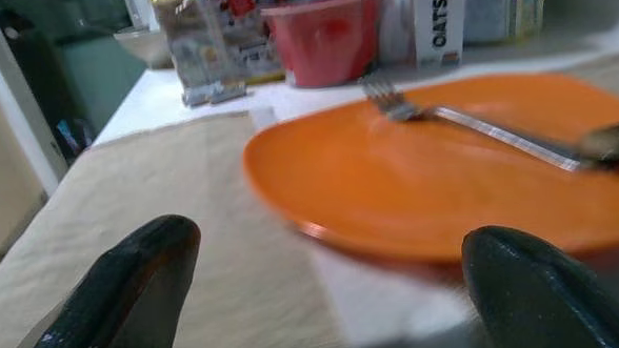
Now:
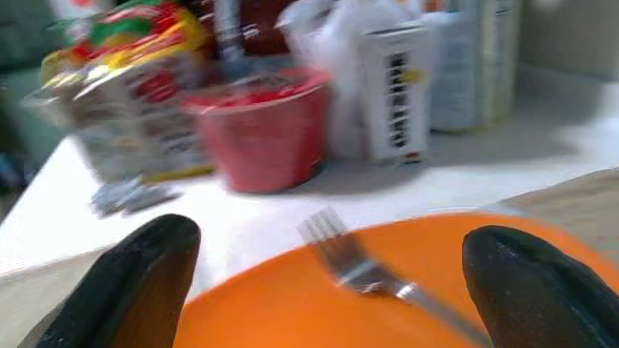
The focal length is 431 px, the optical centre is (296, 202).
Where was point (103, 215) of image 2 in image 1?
[193, 105]
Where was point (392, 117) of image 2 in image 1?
[435, 18]
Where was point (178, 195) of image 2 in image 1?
[252, 92]
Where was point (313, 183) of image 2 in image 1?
[366, 78]
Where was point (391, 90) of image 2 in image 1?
out of view
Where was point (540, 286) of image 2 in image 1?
on the gripper
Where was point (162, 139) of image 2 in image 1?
[240, 49]
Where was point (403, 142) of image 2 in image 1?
[444, 42]
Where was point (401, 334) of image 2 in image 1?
[438, 134]
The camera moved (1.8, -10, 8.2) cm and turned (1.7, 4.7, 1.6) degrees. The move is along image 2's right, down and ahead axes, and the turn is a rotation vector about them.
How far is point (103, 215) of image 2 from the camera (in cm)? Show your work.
In image 1: (193, 105)
Lens distortion: small
Corrected for the turn = (193, 105) rotated by (-1.7, -4.7, -1.6) degrees = (153, 120)
Shift in y = 120 - 215 = -95 px
Pixels from centre = 120 - 202 = -82 px
Depth = (focal length * move down - pixels from centre * move ahead) / shift = (431 * (-10) - (-82) * 8.2) / (-95) = (-4310 - (-672.4)) / (-95) = -3637.6 / (-95) = 38.3 cm
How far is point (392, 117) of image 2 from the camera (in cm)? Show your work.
In image 1: (435, 18)
Lens distortion: small
Corrected for the turn = (435, 18) rotated by (-1.7, -4.7, -1.6) degrees = (391, 34)
Shift in y = 34 - 117 = -83 px
Pixels from centre = 34 - 202 = -168 px
Depth = (focal length * move down - pixels from centre * move ahead) / shift = (431 * (-10) - (-168) * 8.2) / (-83) = (-4310 - (-1377.6)) / (-83) = -2932.4 / (-83) = 35.3 cm
